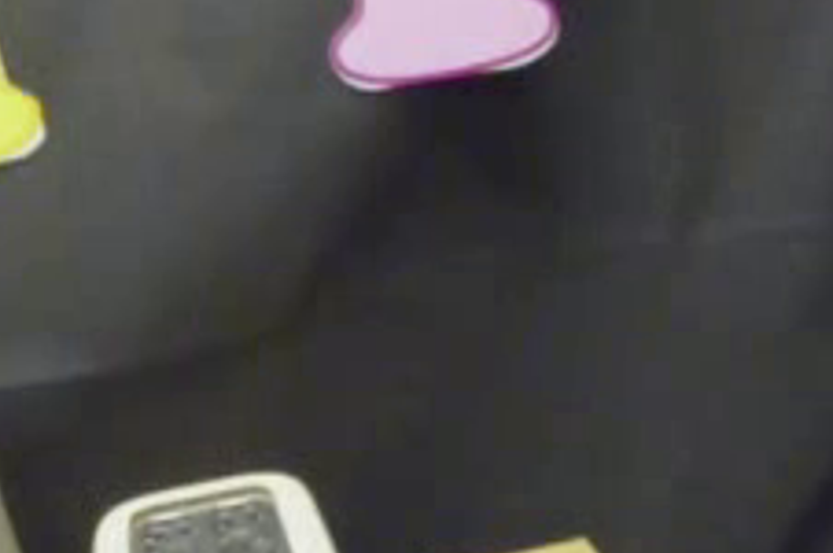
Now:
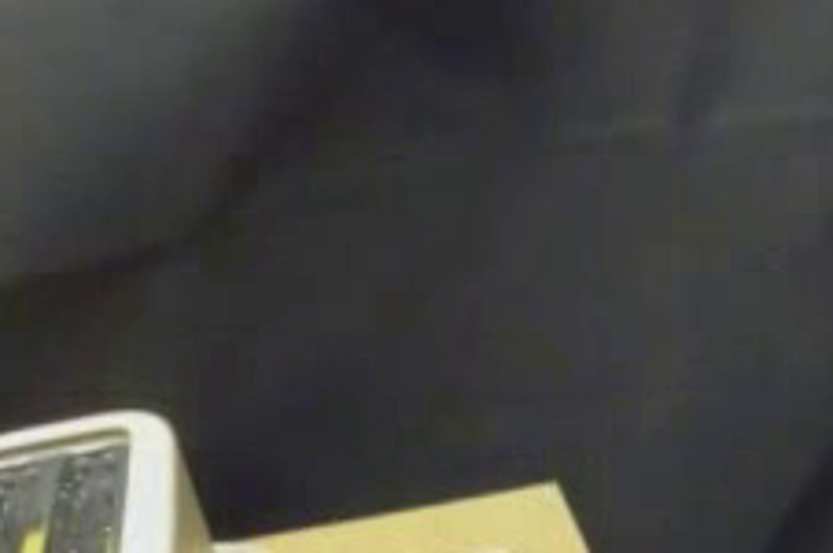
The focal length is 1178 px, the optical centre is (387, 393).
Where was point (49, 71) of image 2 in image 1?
[150, 185]
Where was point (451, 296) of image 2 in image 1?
[489, 383]
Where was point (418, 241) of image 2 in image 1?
[463, 335]
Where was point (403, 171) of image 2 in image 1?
[452, 275]
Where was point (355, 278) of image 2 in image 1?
[410, 367]
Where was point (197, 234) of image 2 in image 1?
[275, 328]
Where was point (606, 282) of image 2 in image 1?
[617, 368]
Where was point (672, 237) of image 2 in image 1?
[672, 330]
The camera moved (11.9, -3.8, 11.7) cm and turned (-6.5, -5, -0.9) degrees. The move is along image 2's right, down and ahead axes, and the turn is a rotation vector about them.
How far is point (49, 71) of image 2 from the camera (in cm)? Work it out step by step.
Same point in image 1: (150, 185)
Lens distortion: too large to triangulate
Estimated depth ≈ 70.1 cm
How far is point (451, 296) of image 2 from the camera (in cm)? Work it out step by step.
Same point in image 1: (489, 383)
Lens distortion: too large to triangulate
Estimated depth ≈ 79.3 cm
